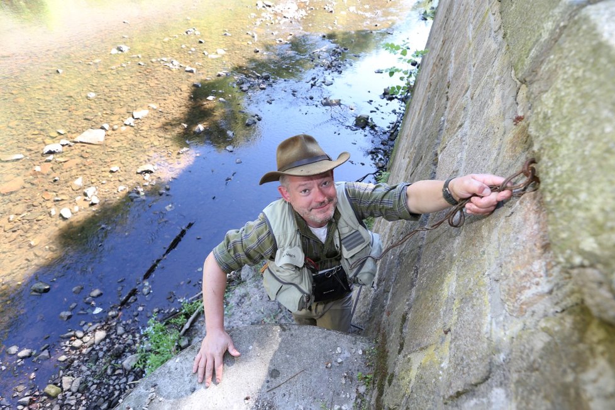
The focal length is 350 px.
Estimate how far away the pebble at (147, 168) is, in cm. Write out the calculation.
Opposite edges: (136, 169), (155, 168)
Actual size ≈ 31.3 cm
Apparent size = √((155 - 136)² + (169 - 168)²) = 19 px
Depth = focal length × actual size / apparent size = 350 × 31.3 / 19 = 576.6 cm
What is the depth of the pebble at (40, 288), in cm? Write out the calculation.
Opposite edges: (31, 286), (50, 289)
Actual size ≈ 23.1 cm
Apparent size = √((50 - 31)² + (289 - 286)²) = 19 px
Depth = focal length × actual size / apparent size = 350 × 23.1 / 19 = 425.5 cm
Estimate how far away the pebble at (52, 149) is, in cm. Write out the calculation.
Opposite edges: (42, 150), (62, 147)
Actual size ≈ 34.0 cm
Apparent size = √((62 - 42)² + (150 - 147)²) = 20 px
Depth = focal length × actual size / apparent size = 350 × 34.0 / 20 = 595.0 cm
